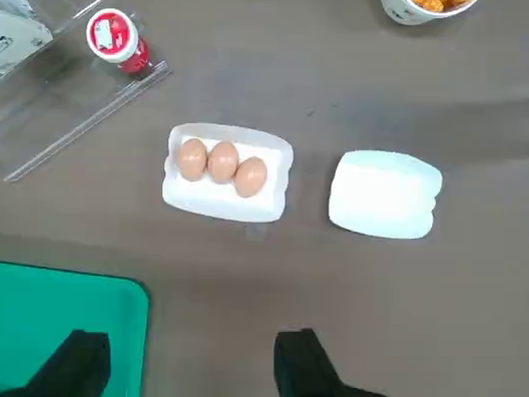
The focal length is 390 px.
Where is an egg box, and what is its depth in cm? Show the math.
Pixel: (203, 196)
Edges: (165, 162), (288, 182)
Size in pixels = √((288 - 165)² + (182 - 162)²) = 125 px
Actual size ≈ 17.7 cm
Depth = focal length × actual size / size in pixels = 390 × 17.7 / 125 = 55.2 cm
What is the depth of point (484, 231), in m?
0.574
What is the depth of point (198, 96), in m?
0.552
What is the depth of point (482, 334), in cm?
60.1
